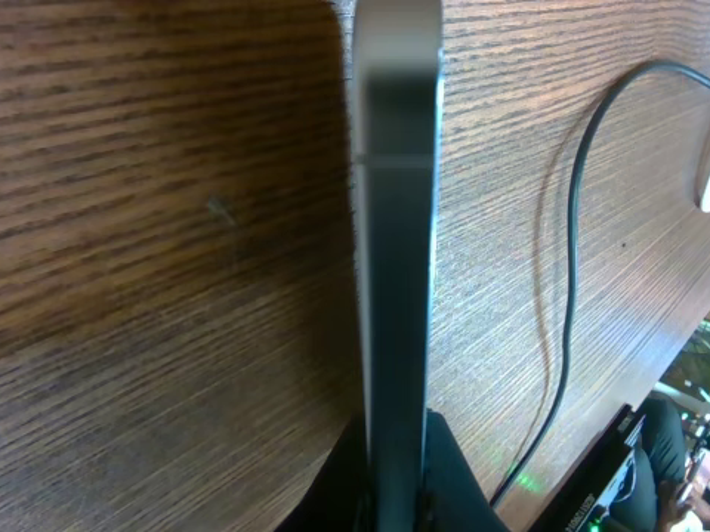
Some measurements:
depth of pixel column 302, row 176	10.8 cm.
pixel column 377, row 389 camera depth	6.5 cm.
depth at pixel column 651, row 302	38.6 cm.
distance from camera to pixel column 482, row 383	21.3 cm.
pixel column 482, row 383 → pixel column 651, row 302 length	26.2 cm.
